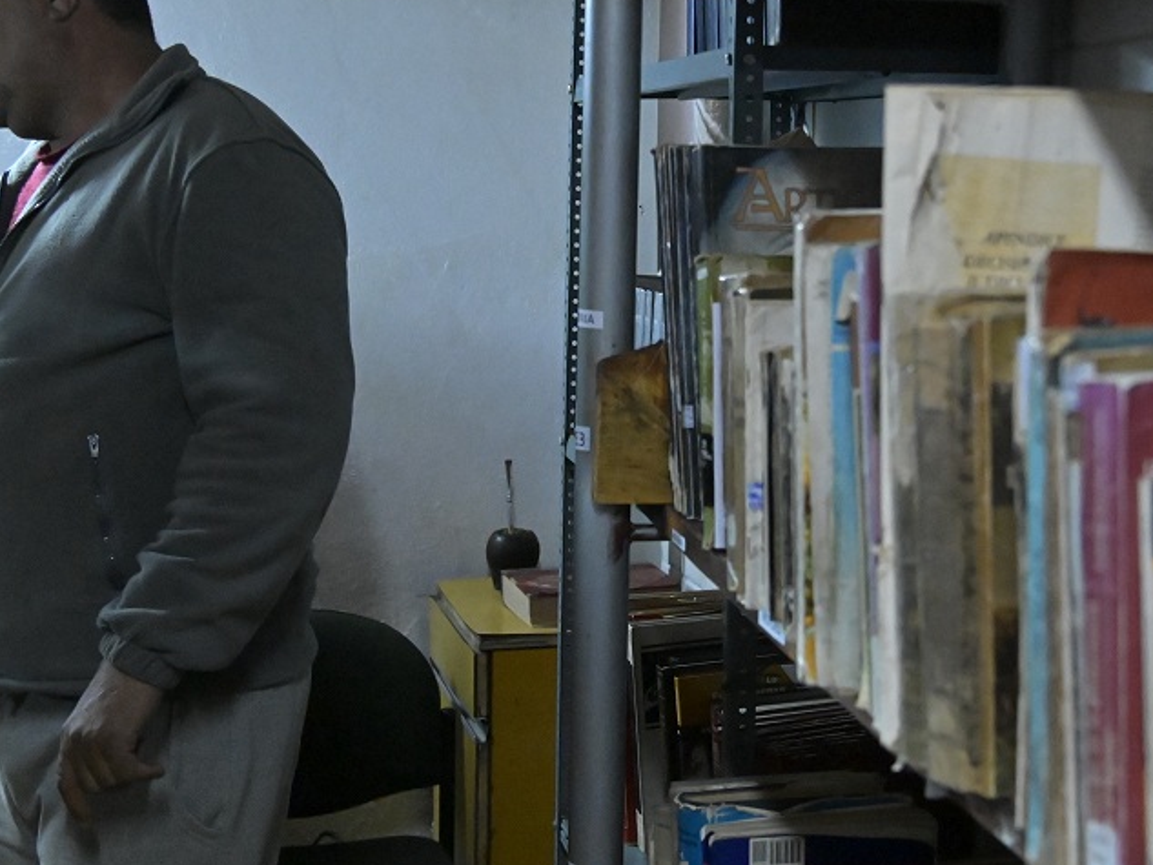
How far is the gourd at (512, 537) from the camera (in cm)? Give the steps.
Opposite edges: (503, 462), (538, 565)
Real span: about 18.4 cm
Apparent span = sqrt((538 - 503)^2 + (565 - 462)^2) = 109 px
Focal length: about 1960 px
Depth = focal length * real span / apparent span = 1960 * 18.4 / 109 = 330.9 cm
